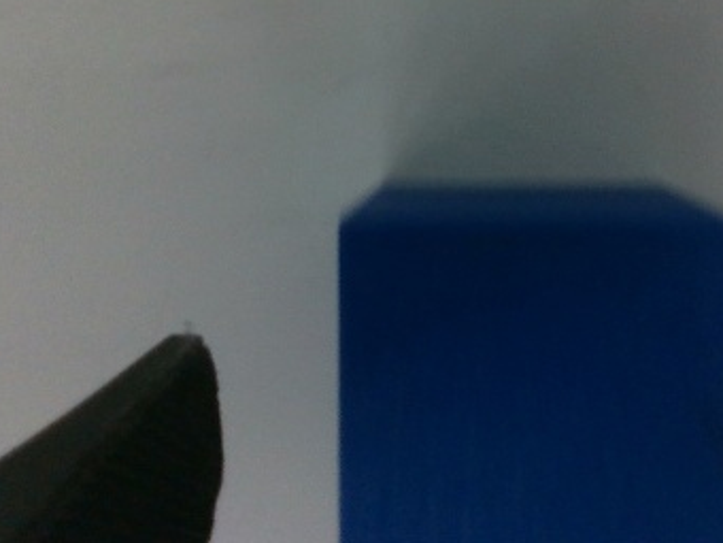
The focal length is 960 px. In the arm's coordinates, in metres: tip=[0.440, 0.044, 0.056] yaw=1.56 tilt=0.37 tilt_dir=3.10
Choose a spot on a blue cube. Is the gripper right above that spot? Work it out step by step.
Blue cube: at (536, 363)
Where the gripper would land: (502, 424)
Offset right in the picture ≈ 0.004 m
Offset up in the picture ≈ 0.009 m
Picture right, in the arm's axes = (cos(yaw), sin(yaw)) = (cos(1.56), sin(1.56)) = (0.011, 1.000)
Picture up, in the arm's axes = (-sin(yaw), cos(yaw)) = (-1.000, 0.011)
Move = offset right × picture right + offset up × picture up = 0.004 × (0.011, 1.000) + 0.009 × (-1.000, 0.011) = (-0.009, 0.004) m
New position = tip + move = (0.440, 0.044) + (-0.009, 0.004) = (0.431, 0.048) m
Distance to move = √((-0.009)² + 0.004²) = 0.010 m
Lined up (within 0.02 m)? 0.010 < 0.02, so yes
